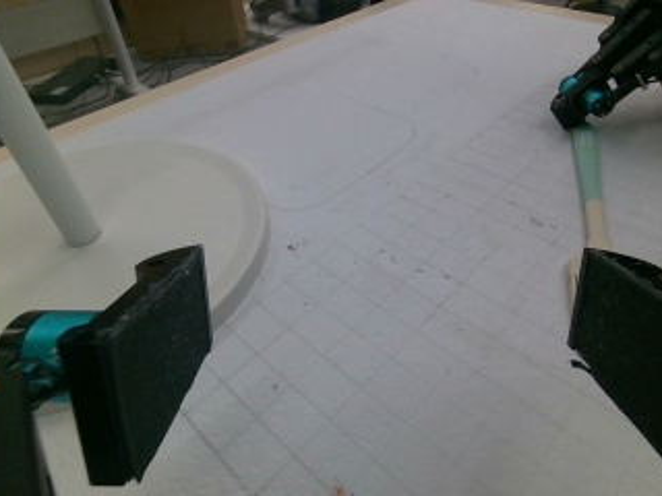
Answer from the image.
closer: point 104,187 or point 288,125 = Point 104,187
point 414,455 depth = 16.8 centimetres
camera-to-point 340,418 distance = 18.1 centimetres
